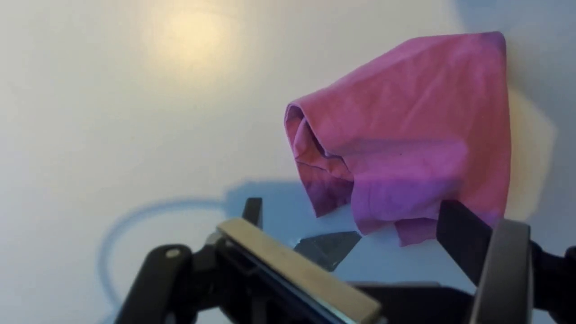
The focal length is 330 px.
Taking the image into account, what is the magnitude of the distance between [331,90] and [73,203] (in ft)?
0.794

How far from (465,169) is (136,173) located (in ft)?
0.892

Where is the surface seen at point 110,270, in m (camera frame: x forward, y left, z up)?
(0.306, 0.166, -0.099)

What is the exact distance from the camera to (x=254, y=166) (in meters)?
0.300

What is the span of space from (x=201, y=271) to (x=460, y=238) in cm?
10.8

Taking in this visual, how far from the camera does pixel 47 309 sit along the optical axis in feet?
1.005

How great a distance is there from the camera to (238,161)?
0.977ft

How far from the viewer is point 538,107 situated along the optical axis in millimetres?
313

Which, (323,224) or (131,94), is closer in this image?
(131,94)

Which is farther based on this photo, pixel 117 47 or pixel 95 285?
pixel 95 285

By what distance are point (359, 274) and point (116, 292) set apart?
23.4cm

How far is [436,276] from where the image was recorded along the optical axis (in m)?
0.338

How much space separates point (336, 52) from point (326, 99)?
0.214 feet

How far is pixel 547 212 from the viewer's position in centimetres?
33.3

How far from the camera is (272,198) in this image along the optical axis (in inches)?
12.09

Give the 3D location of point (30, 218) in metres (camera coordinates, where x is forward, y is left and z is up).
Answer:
(0.288, 0.226, -0.048)

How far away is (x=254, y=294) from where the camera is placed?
97 millimetres

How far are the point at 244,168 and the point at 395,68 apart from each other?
0.153 m

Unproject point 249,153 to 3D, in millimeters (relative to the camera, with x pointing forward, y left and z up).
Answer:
(297, 36, 9)

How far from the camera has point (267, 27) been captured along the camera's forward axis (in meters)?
0.278
